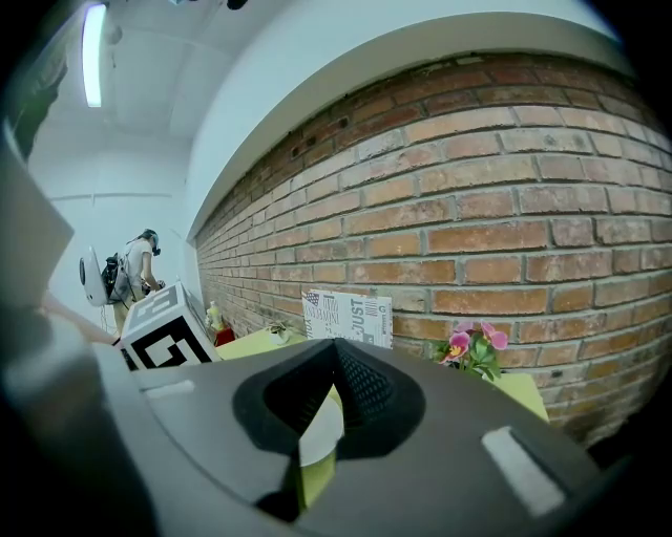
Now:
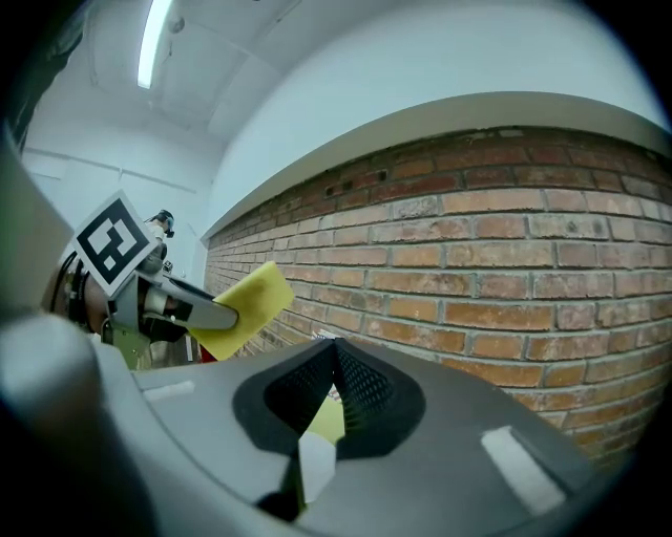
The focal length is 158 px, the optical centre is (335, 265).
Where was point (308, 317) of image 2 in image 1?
[296, 281]
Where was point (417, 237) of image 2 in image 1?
[386, 172]
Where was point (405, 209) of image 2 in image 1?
[371, 148]
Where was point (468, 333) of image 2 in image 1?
[458, 259]
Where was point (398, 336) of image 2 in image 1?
[385, 276]
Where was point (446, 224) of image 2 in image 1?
[414, 153]
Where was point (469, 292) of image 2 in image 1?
[450, 215]
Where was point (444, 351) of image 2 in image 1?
[436, 284]
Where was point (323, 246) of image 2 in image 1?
[298, 207]
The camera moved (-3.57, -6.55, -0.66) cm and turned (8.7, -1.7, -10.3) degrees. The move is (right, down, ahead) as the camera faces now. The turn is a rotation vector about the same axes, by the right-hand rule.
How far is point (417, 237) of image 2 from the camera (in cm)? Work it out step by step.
Match in image 1: (386, 172)
Lens distortion: too large to triangulate
Depth: about 33.3 cm
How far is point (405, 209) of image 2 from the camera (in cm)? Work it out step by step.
Match in image 1: (371, 148)
Lens distortion: too large to triangulate
Depth: about 35.5 cm
